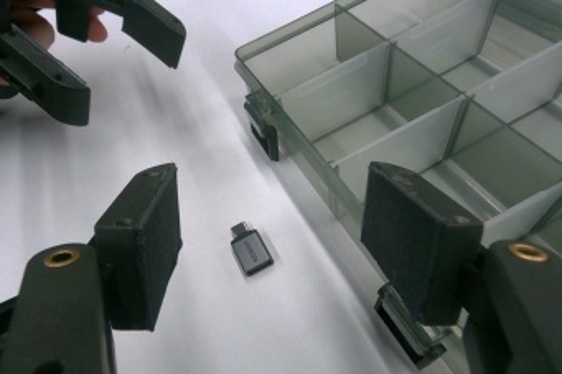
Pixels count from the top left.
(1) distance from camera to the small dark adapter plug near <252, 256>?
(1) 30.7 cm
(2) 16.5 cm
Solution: 2
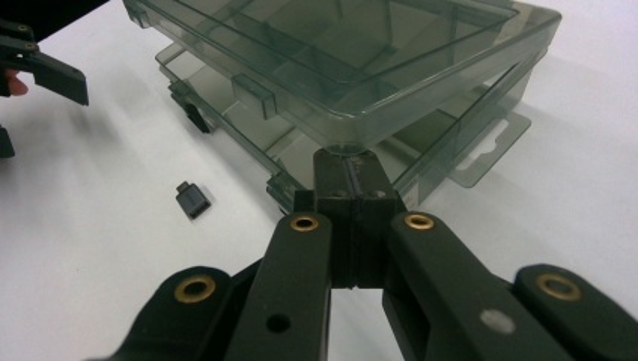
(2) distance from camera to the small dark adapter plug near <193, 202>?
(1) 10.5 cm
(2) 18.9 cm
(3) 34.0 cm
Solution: 2
